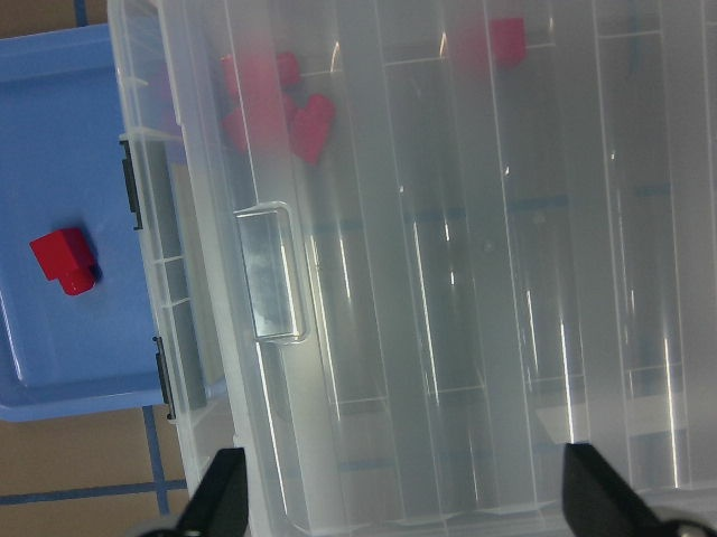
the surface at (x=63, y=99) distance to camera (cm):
45
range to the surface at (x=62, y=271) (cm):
45
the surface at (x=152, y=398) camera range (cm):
47
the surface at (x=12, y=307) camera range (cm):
48
